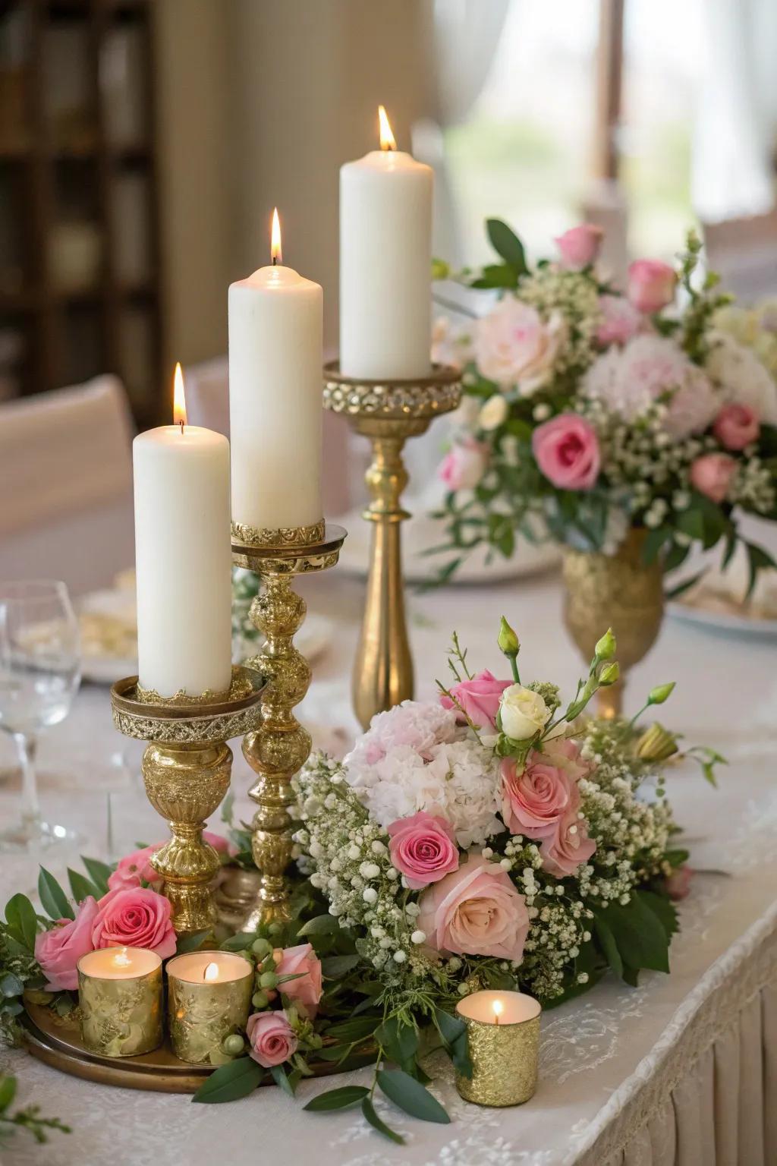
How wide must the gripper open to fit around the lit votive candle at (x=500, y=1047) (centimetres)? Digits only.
4.5

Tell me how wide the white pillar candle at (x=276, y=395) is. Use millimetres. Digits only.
63

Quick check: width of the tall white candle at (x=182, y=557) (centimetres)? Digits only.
6.3

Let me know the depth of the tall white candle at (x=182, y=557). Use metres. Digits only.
1.466

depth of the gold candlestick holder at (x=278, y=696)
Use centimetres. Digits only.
156.9

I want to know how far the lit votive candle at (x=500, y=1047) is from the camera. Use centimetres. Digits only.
144.0

